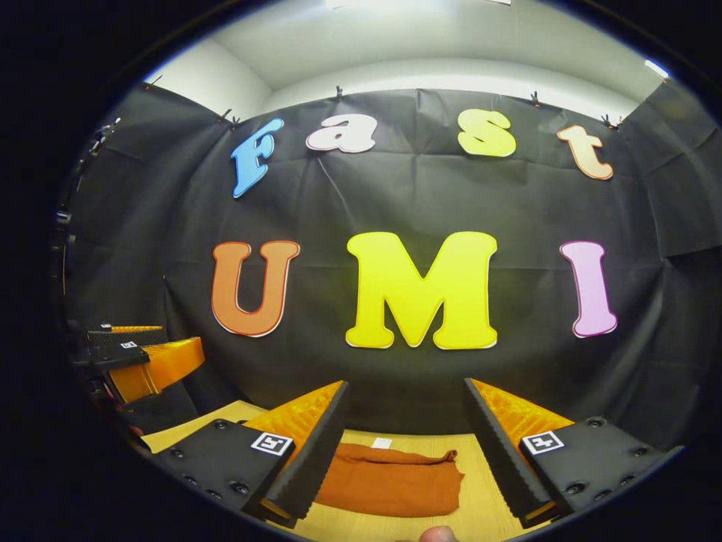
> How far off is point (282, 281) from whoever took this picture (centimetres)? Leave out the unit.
62.2
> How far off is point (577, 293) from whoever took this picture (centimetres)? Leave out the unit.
42.5
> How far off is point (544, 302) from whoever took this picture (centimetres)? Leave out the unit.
45.1
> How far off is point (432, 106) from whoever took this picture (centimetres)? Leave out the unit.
64.9
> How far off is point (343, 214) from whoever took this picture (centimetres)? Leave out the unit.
62.6
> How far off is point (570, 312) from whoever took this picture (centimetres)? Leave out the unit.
42.4
